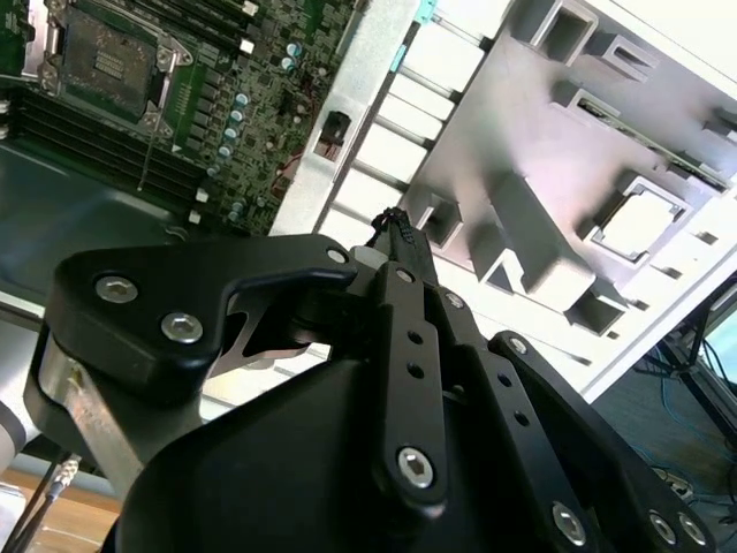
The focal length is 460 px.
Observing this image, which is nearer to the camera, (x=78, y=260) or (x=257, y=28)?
(x=78, y=260)

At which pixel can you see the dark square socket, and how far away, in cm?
(109, 59), 30.9 cm

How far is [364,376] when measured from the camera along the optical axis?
0.09 meters

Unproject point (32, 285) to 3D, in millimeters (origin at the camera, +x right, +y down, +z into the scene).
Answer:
(-182, 7, 245)

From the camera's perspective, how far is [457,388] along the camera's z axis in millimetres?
102

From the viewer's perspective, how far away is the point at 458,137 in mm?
345

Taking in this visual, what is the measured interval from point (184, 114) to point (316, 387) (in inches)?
12.09

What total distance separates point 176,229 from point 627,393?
169.2 centimetres

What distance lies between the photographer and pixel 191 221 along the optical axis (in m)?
0.36

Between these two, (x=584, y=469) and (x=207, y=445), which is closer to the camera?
(x=207, y=445)

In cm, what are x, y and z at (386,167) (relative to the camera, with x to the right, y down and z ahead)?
(1.5, -8.4, 36.4)

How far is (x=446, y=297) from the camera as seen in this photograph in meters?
0.13

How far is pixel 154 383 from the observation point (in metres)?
0.07

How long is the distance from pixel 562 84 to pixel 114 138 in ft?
1.08

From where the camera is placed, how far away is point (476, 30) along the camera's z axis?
1.022 feet

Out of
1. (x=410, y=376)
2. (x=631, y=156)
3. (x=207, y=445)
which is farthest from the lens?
(x=631, y=156)

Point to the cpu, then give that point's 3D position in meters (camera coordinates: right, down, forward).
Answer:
[639, 222], at (0.216, -0.040, 0.358)

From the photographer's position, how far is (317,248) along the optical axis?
11.5 centimetres

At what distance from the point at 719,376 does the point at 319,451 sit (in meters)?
1.49
